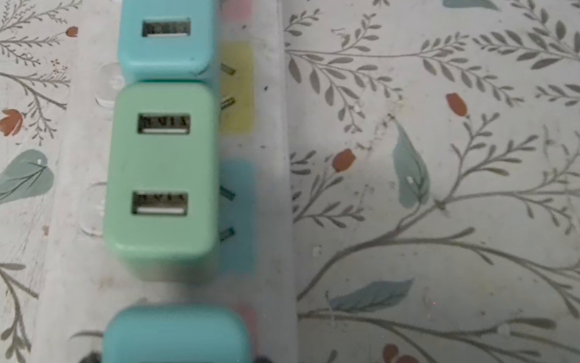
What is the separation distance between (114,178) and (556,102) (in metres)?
0.178

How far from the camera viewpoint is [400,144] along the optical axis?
0.653 ft

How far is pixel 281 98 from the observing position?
0.545ft

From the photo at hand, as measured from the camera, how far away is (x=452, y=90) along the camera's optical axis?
8.19 inches

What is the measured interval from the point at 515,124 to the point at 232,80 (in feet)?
0.368

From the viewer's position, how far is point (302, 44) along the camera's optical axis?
206 millimetres

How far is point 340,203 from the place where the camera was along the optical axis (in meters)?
0.190

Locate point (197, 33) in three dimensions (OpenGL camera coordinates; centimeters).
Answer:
(-2.4, 3.5, -11.7)

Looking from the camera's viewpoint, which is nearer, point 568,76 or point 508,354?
point 508,354

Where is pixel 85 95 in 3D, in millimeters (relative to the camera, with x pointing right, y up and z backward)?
(-73, 28, -157)

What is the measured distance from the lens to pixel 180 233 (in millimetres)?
104

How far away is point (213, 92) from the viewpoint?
115mm

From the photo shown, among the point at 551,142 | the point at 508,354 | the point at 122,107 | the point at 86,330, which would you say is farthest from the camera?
the point at 551,142

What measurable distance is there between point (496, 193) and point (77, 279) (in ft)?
0.494

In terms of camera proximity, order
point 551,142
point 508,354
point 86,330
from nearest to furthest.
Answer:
1. point 86,330
2. point 508,354
3. point 551,142

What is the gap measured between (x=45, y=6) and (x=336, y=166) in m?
0.146

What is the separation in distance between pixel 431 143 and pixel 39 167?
154mm

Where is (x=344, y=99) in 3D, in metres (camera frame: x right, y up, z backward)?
(0.020, 0.032, -0.201)

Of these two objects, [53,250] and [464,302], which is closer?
[53,250]

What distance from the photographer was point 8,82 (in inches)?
7.26

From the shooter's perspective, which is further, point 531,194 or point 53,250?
point 531,194

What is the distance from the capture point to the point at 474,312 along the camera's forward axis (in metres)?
0.186

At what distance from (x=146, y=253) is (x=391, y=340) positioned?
104 millimetres
